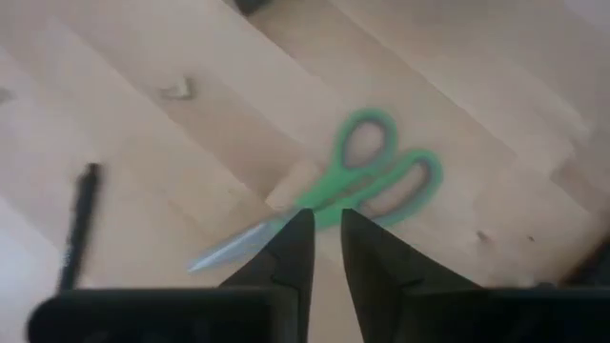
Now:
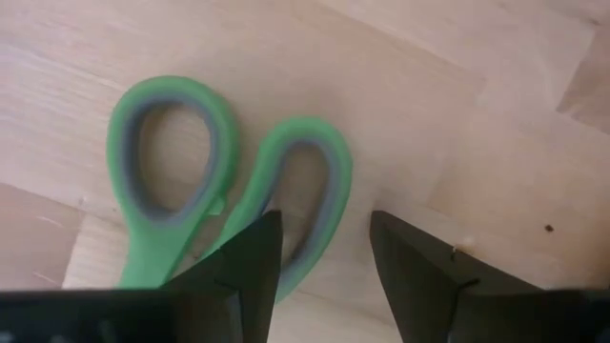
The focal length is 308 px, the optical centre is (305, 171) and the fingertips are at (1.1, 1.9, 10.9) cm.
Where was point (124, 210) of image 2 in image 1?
[335, 158]
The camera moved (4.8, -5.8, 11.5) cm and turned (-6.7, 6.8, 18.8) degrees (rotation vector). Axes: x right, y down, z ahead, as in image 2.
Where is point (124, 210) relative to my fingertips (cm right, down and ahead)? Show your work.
In image 1: (335, 158)
Lens distortion: small
Without the rotation = (335, 158) rotated by (6.7, -6.8, -18.8) degrees = (287, 119)
Disparity in x = 287 − 124 = 163 px
Pixels from centre = 287 − 305 = -18 px
Depth = (focal length × move right − pixels from centre × move ahead) / disparity = (308 × 4.8 − (-18) × 11.5) / 163 = (1478.4 − (-207)) / 163 = 1685.4 / 163 = 10.3 cm
Right of the camera = (x − centre x) × depth / focal length = (124 − 305) × 10.3 / 308 = -6.1 cm
Down from the camera = (y − centre y) × depth / focal length = (210 − 171) × 10.3 / 308 = 1.3 cm
From the fingertips = (right, down, depth) − fingertips = (-6.1, 1.3, 10.3) − (1.1, 1.9, 10.9) = (-7.2, -0.6, -0.6) cm
Would closing now pinch that exact spot? no
